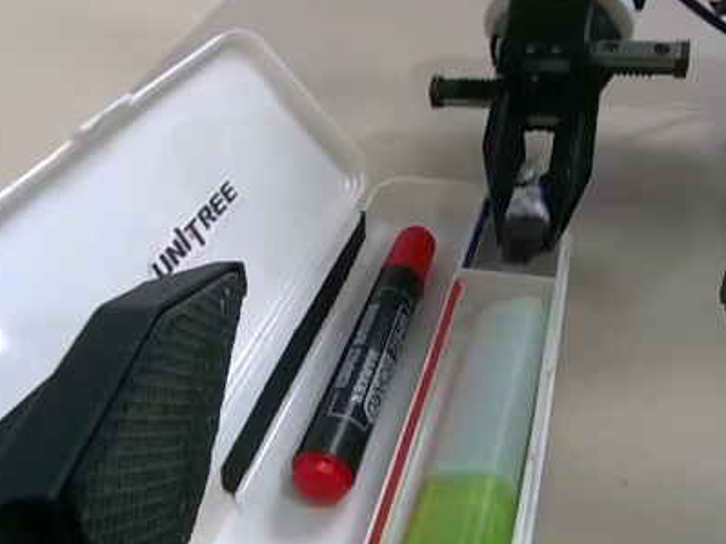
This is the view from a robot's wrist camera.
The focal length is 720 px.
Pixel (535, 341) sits 25 centimetres from the camera.
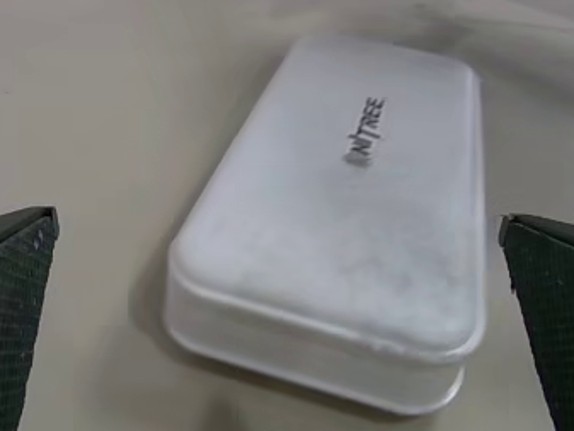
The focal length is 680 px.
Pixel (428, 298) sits 18 centimetres from the camera.
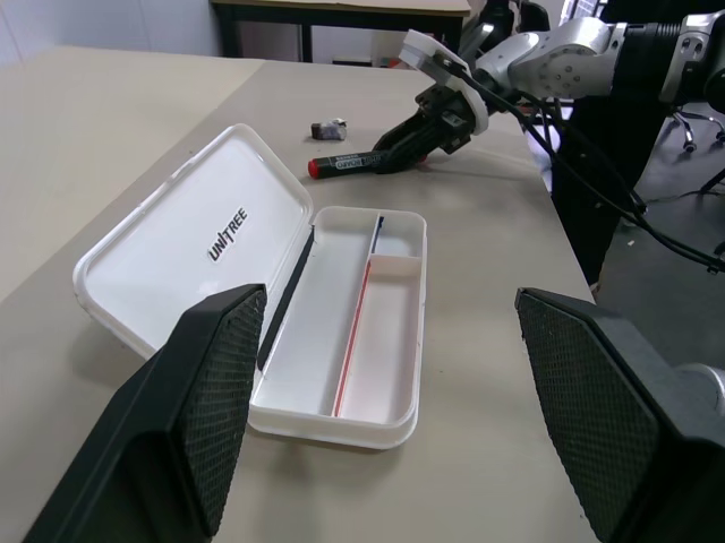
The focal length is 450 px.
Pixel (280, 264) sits 28 centimetres from the camera.
